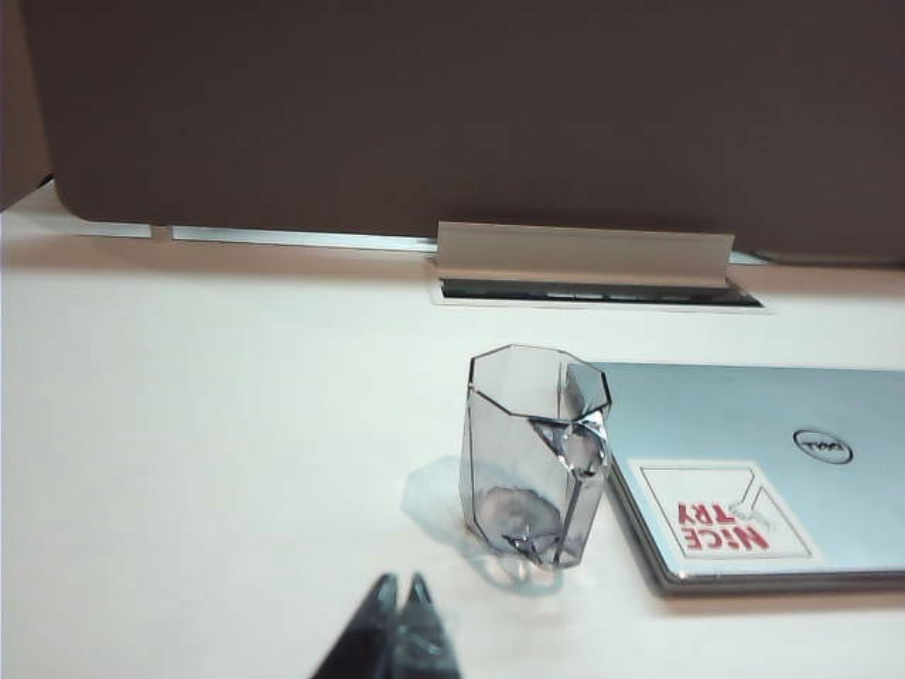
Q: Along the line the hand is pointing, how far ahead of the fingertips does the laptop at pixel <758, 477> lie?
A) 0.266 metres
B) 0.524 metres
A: A)
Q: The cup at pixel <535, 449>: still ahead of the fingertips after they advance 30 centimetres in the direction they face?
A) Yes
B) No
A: B)
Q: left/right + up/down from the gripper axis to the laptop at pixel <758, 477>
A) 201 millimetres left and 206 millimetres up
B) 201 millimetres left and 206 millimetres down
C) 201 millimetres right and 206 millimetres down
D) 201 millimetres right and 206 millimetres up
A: C)
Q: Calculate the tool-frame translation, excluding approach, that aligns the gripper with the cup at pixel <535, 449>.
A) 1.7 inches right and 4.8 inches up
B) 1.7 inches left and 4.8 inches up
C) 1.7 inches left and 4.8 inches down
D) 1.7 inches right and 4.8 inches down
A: D)
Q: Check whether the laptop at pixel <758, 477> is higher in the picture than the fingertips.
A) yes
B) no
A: A)
